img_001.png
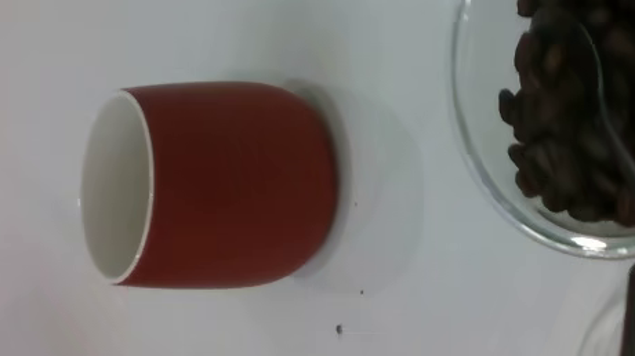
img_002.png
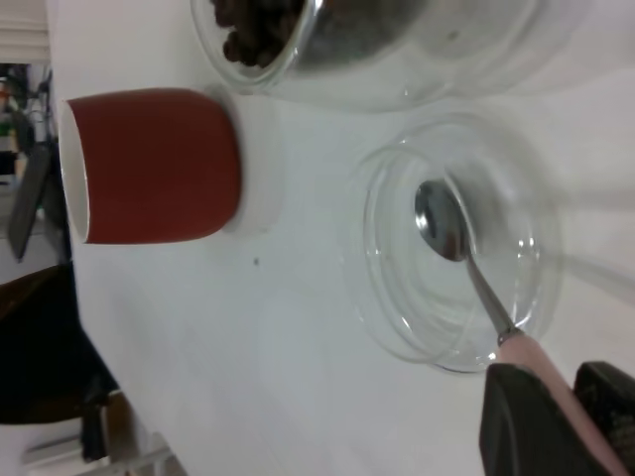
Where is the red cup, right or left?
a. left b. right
a.

